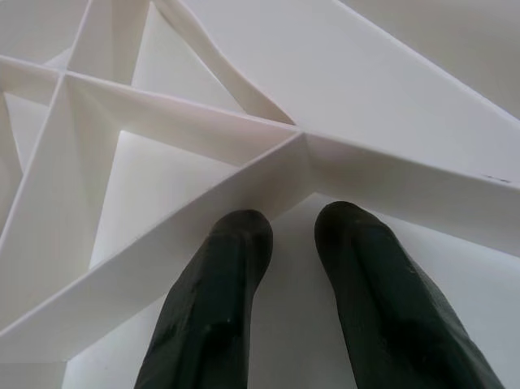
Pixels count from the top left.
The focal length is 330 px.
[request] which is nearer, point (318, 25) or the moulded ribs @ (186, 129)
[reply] the moulded ribs @ (186, 129)
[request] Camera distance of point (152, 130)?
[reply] Around 5.1 inches.
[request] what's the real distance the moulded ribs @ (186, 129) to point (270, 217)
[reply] Somewhere around 1.8 inches.
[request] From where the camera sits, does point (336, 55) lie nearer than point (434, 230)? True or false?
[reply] false
